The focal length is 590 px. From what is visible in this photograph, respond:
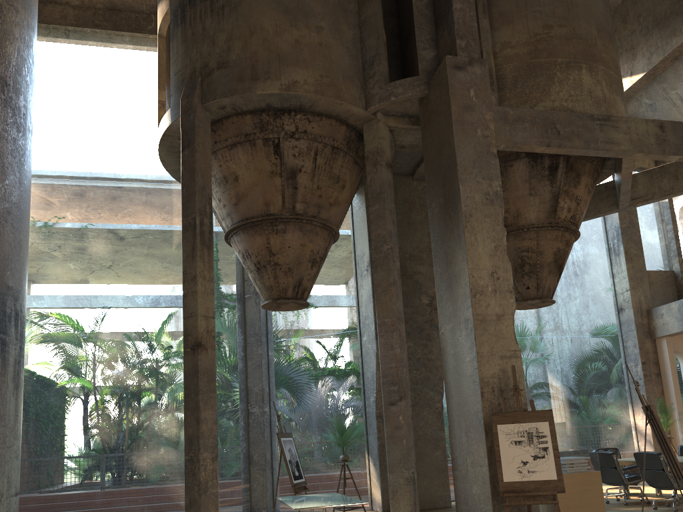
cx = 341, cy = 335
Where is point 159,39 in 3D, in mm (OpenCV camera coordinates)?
(-3150, -5137, 10159)

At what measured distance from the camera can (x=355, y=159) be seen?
32.3 ft

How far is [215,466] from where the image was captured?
7.86 meters

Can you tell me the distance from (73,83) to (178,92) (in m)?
20.2

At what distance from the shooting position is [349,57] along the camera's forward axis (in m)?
9.07

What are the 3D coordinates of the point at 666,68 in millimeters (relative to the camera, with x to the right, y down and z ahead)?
(7520, -6176, 13557)

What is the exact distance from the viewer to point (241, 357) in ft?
130

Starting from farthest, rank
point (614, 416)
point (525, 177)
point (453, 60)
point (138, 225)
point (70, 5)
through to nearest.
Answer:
point (614, 416), point (138, 225), point (70, 5), point (525, 177), point (453, 60)

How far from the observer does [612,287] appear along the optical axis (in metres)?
48.1

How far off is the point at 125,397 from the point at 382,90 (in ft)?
116

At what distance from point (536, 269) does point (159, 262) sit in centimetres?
4332

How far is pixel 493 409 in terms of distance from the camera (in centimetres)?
725

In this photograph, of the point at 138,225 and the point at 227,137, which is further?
the point at 138,225

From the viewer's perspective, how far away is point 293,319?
60305 mm

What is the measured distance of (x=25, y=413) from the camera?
35873 mm

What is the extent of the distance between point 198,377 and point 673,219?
13.0 metres

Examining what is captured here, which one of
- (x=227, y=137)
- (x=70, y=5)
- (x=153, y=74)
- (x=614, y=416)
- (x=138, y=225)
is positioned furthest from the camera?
(x=614, y=416)

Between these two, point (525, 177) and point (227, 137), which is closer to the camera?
point (227, 137)

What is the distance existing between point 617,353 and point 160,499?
41241 mm

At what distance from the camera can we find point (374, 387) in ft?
35.8

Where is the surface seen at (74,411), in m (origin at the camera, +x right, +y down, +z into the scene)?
(-10.57, 3.03, 23.20)

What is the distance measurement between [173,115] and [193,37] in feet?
3.99

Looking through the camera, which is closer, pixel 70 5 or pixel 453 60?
pixel 453 60
